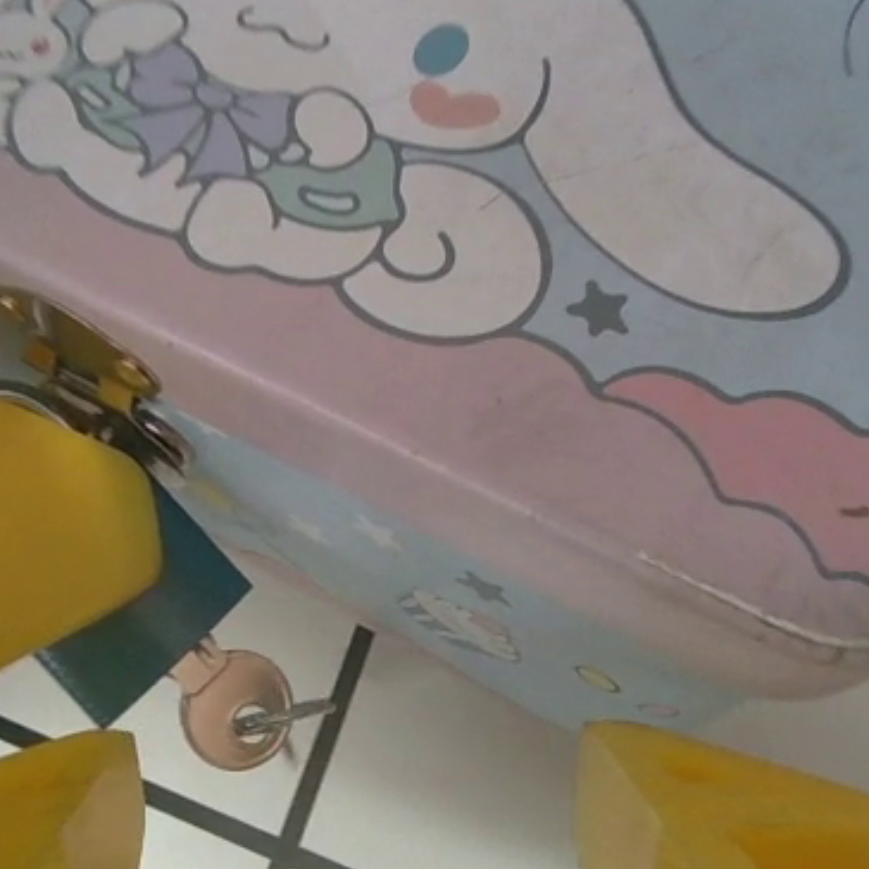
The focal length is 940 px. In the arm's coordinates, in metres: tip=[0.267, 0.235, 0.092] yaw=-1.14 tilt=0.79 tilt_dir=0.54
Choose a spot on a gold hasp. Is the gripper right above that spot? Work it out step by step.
Gold hasp: pixel (77, 358)
Going straight down, the gripper lands at: (409, 758)
Error right in the image ≈ -0.031 m
Error up in the image ≈ 0.046 m
Image right, in the arm's axes = (cos(yaw), sin(yaw)) = (cos(-1.14), sin(-1.14)) = (0.418, -0.909)
Image up, in the arm's axes = (-sin(yaw), cos(yaw)) = (0.909, 0.418)
Move = error right * image right + error up * image up = -0.031 * (0.418, -0.909) + 0.046 * (0.909, 0.418) = (0.029, 0.047) m
Goal = tip + move = (0.267, 0.235) + (0.029, 0.047) = (0.296, 0.282) m
Length of the move = sqrt(0.029^2 + 0.047^2) = 0.055 m
Lined up (within 0.02 m)? 0.055 >= 0.02, so no
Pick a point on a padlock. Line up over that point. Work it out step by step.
Padlock: pixel (134, 629)
Going straight down, the gripper lands at: (409, 758)
Error right in the image ≈ -0.026 m
Error up in the image ≈ 0.017 m
Image right, in the arm's axes = (cos(yaw), sin(yaw)) = (cos(-1.14), sin(-1.14)) = (0.418, -0.909)
Image up, in the arm's axes = (-sin(yaw), cos(yaw)) = (0.909, 0.418)
Move = error right * image right + error up * image up = -0.026 * (0.418, -0.909) + 0.017 * (0.909, 0.418) = (0.005, 0.031) m
Goal = tip + move = (0.267, 0.235) + (0.005, 0.031) = (0.272, 0.266) m
Length of the move = sqrt(0.005^2 + 0.031^2) = 0.031 m
Already lined up (within 0.02 m)? 0.031 >= 0.02, so no
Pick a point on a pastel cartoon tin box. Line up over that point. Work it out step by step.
Pastel cartoon tin box: pixel (360, 113)
Going straight down, the gripper lands at: (409, 758)
Error right in the image ≈ 0.004 m
Error up in the image ≈ 0.071 m
Image right, in the arm's axes = (cos(yaw), sin(yaw)) = (cos(-1.14), sin(-1.14)) = (0.418, -0.909)
Image up, in the arm's axes = (-sin(yaw), cos(yaw)) = (0.909, 0.418)
Move = error right * image right + error up * image up = 0.004 * (0.418, -0.909) + 0.071 * (0.909, 0.418) = (0.066, 0.026) m
Goal = tip + move = (0.267, 0.235) + (0.066, 0.026) = (0.333, 0.261) m
Length of the move = sqrt(0.066^2 + 0.026^2) = 0.071 m
Already lined up (within 0.02 m)? 0.071 >= 0.02, so no
